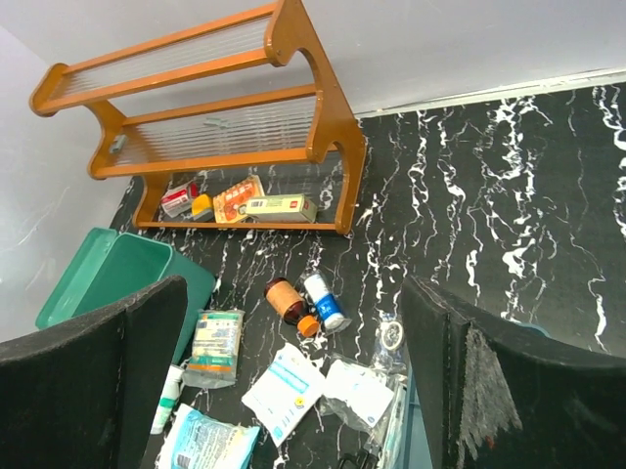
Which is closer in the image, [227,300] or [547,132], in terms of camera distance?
[547,132]

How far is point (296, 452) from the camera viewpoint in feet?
1.67

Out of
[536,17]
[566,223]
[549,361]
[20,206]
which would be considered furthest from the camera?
[20,206]

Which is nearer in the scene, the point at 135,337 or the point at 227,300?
the point at 135,337

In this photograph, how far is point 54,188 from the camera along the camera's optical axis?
0.84 meters

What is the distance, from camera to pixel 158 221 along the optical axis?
84.2 centimetres

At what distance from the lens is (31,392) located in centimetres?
6.4

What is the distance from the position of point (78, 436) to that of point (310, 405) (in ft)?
1.54

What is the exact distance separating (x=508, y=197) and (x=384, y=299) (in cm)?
22.8

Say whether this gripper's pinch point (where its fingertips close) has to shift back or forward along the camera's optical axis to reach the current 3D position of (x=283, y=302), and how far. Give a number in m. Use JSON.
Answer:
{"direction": "forward", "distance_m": 0.420}

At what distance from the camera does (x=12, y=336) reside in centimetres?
76.9

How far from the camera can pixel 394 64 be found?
65.7 cm

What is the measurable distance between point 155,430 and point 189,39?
1.929ft

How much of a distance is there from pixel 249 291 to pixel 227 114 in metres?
0.30

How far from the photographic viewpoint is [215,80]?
73.8 cm

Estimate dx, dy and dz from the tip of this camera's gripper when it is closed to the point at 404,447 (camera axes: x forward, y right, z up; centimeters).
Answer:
(29.8, 11.4, -22.9)

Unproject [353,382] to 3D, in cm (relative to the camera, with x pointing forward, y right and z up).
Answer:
(50.2, 5.2, -18.9)

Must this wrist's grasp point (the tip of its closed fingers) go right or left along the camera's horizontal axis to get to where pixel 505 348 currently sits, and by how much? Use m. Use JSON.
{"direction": "right", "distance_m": 0.045}

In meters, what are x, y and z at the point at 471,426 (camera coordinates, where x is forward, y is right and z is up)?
(0.087, 0.036, -0.043)

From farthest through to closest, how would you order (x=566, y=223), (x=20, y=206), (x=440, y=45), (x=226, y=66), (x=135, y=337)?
(x=20, y=206), (x=440, y=45), (x=566, y=223), (x=226, y=66), (x=135, y=337)

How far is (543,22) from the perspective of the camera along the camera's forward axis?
54.3cm

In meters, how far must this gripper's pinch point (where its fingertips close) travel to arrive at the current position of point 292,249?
0.51

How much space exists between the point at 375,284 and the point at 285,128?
272mm

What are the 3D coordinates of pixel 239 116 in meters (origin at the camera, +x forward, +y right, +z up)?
(0.633, -0.123, 0.200)

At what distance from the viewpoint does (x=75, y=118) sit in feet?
2.87

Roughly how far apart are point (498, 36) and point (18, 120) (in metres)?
0.90

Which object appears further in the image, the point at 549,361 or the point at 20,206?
the point at 20,206
